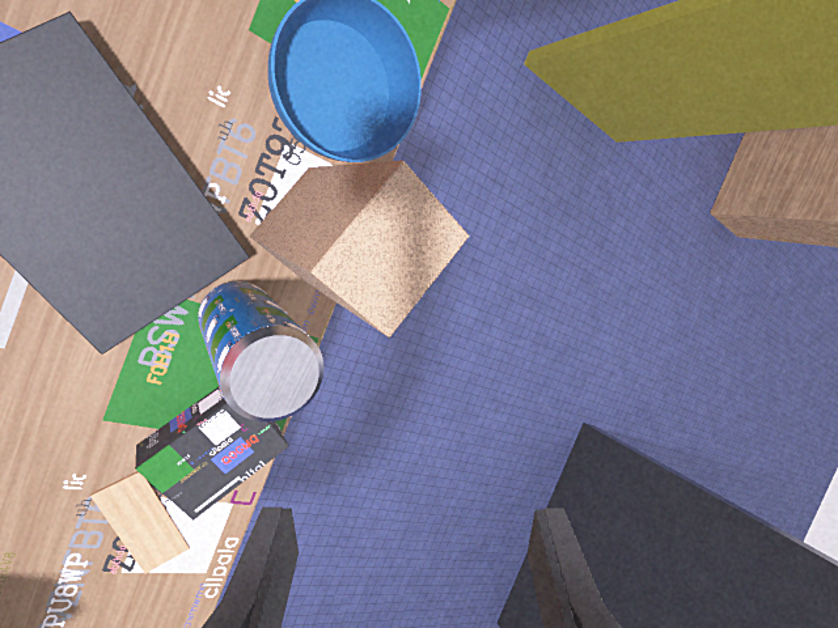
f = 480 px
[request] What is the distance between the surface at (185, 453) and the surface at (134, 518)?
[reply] 0.080 meters
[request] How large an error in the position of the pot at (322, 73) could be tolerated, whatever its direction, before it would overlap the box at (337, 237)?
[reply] 0.007 meters
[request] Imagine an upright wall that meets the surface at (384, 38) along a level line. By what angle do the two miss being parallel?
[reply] 14 deg
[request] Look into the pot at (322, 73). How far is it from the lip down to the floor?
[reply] 0.035 meters
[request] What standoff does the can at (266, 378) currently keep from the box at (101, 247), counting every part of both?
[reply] 0.007 meters
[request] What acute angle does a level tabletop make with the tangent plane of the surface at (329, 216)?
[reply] 90 deg
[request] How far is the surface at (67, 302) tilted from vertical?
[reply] 90 deg
